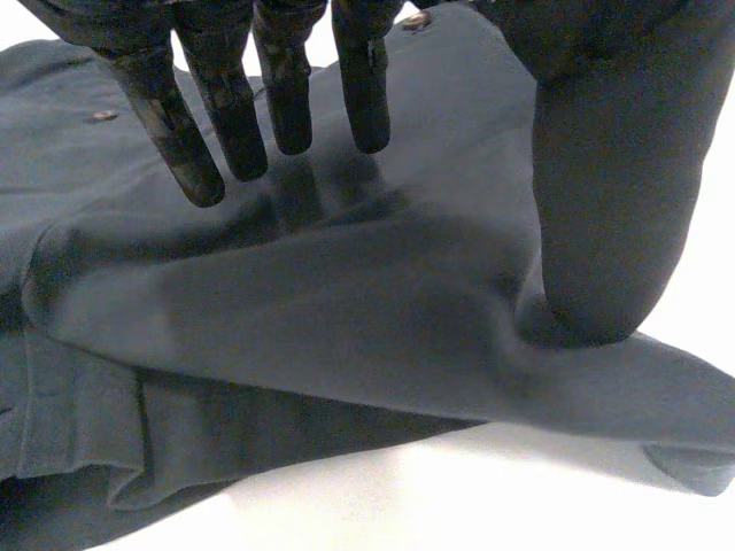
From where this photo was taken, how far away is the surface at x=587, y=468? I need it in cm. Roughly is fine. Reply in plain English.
Roughly 26 cm from the viewpoint.

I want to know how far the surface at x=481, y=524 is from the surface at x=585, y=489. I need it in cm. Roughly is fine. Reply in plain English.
Looks like 6 cm.

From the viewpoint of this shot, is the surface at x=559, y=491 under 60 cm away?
Yes

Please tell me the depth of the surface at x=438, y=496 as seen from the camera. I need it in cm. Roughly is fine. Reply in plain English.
The camera is 25 cm from the surface at x=438, y=496.

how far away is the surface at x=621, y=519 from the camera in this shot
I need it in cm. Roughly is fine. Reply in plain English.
About 25 cm from the camera.

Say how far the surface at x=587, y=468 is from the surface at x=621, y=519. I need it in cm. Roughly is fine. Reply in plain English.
approx 3 cm

